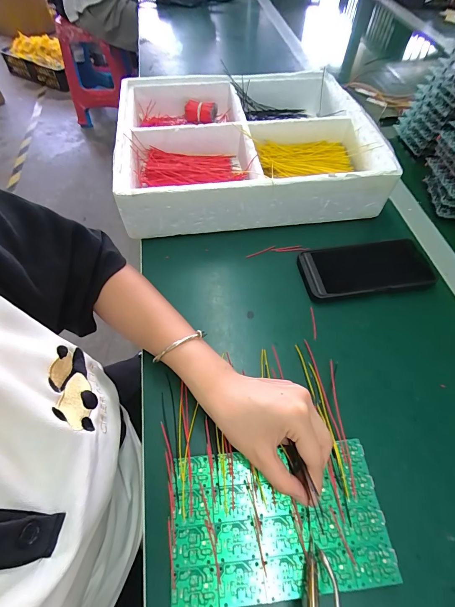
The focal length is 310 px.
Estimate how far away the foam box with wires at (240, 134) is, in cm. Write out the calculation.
Edge pixels: (112, 193), (401, 167)
Physical size ≈ 47.5 cm
Size in the image = sqrt((401 - 112)^2 + (193 - 167)^2) = 290 px
Depth = focal length * physical size / size in the image = 310 * 47.5 / 290 = 50.8 cm
